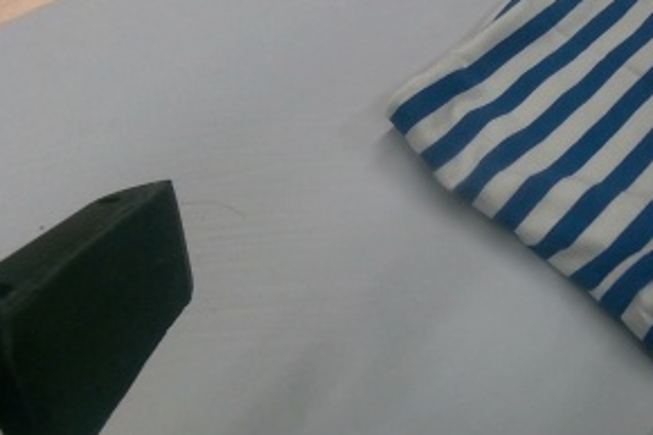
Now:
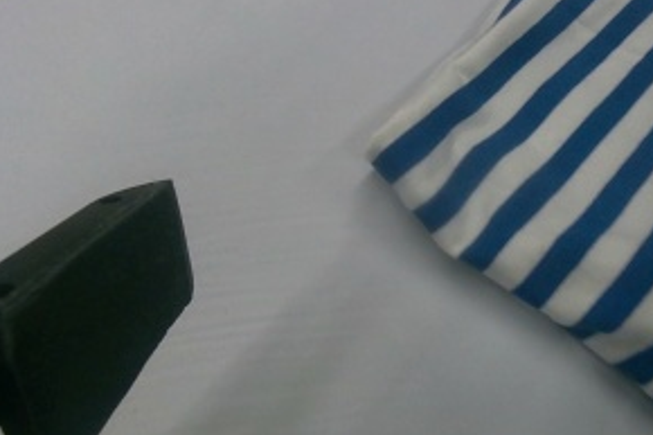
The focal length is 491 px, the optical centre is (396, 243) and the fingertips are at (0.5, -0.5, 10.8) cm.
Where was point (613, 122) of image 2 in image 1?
[580, 103]
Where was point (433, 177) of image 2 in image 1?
[437, 129]
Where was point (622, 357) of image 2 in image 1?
[575, 269]
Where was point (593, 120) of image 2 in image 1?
[563, 101]
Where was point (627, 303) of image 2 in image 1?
[580, 224]
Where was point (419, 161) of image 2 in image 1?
[427, 115]
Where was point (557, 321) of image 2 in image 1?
[525, 241]
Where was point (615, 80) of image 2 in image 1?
[583, 72]
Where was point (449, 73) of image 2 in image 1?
[451, 58]
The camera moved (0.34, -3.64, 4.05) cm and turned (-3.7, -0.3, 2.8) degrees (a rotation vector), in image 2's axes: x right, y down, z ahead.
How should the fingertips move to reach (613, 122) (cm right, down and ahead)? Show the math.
In image 1: (580, 103)
Lens distortion: small
Without the rotation = (580, 103) rotated by (3.7, 0.3, -2.8) degrees = (579, 59)
Parallax in y = 59 - 122 = -63 px
Pixels from centre = 59 - 243 = -184 px
Depth = (focal length * move down - pixels from centre * move ahead) / parallax = (491 * (-3.64) - (-184) * 4.05) / (-63) = (-1787.24 - (-745.2)) / (-63) = -1042.04 / (-63) = 16.5 cm
Right of the camera = (x - centre x) * depth / focal length = (613 - 396) * 16.5 / 491 = 7.3 cm
Down from the camera = (y - centre y) * depth / focal length = (122 - 243) * 16.5 / 491 = -4.1 cm
Offset = (right, down, depth) - fingertips = (7.3, -4.1, 16.5) - (0.5, -0.5, 10.8) = (6.8, -3.6, 5.7) cm
Would closing now pinch that exact spot? no
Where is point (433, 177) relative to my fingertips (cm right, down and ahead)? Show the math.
In image 1: (437, 129)
Lens distortion: small
Without the rotation = (437, 129) rotated by (3.7, 0.3, -2.8) degrees = (434, 93)
Parallax in y = 93 - 177 = -84 px
Pixels from centre = 93 - 243 = -150 px
Depth = (focal length * move down - pixels from centre * move ahead) / parallax = (491 * (-3.64) - (-150) * 4.05) / (-84) = (-1787.24 - (-607.5)) / (-84) = -1179.74 / (-84) = 14.0 cm
Right of the camera = (x - centre x) * depth / focal length = (433 - 396) * 14.0 / 491 = 1.1 cm
Down from the camera = (y - centre y) * depth / focal length = (177 - 243) * 14.0 / 491 = -1.9 cm
Offset = (right, down, depth) - fingertips = (1.1, -1.9, 14.0) - (0.5, -0.5, 10.8) = (0.6, -1.4, 3.2) cm
Would closing now pinch that exact spot? no
